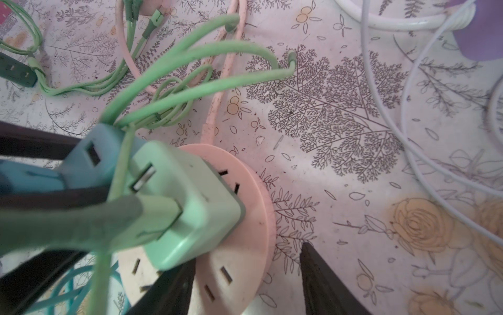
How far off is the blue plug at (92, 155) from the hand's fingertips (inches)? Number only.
3.2

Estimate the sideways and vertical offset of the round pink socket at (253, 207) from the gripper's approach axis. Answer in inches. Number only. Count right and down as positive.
[0.1, -0.8]

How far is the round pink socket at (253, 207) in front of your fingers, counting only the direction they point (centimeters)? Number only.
1.0

